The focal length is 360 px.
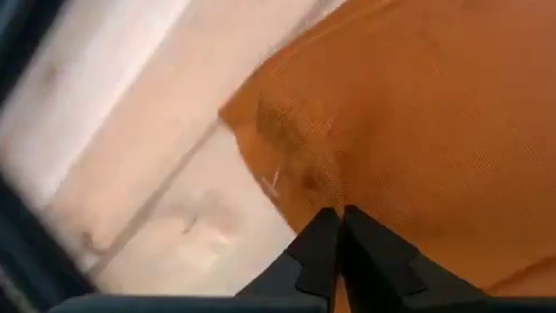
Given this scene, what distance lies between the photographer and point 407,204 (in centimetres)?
12.9

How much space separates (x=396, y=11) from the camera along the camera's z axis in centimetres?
12.8

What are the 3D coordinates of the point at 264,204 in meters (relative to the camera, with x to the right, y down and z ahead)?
(-0.006, 0.021, 0.159)

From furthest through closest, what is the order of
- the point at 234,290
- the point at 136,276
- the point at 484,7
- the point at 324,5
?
the point at 136,276 → the point at 234,290 → the point at 324,5 → the point at 484,7

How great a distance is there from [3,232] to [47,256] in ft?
0.08

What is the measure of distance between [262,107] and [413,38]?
2.49 inches

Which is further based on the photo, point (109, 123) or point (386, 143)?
point (109, 123)

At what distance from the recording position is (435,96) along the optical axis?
125 mm

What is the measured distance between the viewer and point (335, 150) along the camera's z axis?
0.447 ft

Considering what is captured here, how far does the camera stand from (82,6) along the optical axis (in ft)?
0.59

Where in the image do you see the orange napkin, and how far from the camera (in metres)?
(484,125), 0.120 metres

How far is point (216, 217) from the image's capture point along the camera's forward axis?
16.8cm

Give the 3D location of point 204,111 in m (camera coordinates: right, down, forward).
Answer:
(-0.033, -0.020, 0.164)

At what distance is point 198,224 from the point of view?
17.2cm

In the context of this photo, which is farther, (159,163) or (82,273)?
(82,273)

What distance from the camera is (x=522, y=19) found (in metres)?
0.11

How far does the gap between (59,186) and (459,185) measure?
0.645 feet

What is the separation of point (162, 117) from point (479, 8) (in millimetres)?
138
